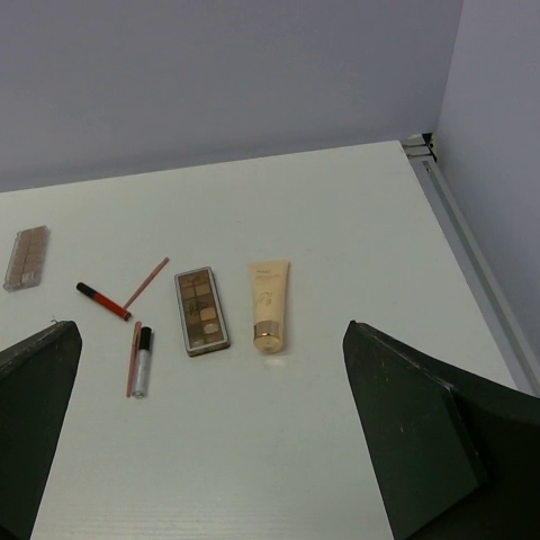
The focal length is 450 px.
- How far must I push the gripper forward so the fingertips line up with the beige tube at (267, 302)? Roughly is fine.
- About 0.23 meters, forward only.
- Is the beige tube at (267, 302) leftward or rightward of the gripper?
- My answer: right.
